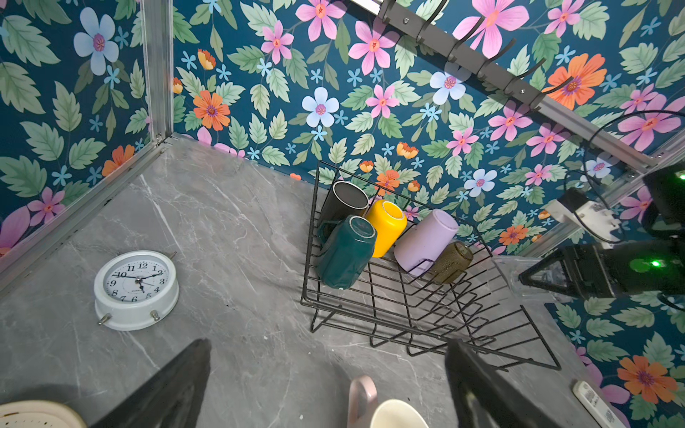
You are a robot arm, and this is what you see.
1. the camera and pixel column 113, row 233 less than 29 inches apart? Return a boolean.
True
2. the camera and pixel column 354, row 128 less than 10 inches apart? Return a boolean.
False
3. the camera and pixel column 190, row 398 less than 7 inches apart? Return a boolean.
True
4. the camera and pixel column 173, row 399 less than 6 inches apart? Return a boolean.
True
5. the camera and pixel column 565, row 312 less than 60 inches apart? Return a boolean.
True
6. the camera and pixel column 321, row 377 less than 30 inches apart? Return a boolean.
True
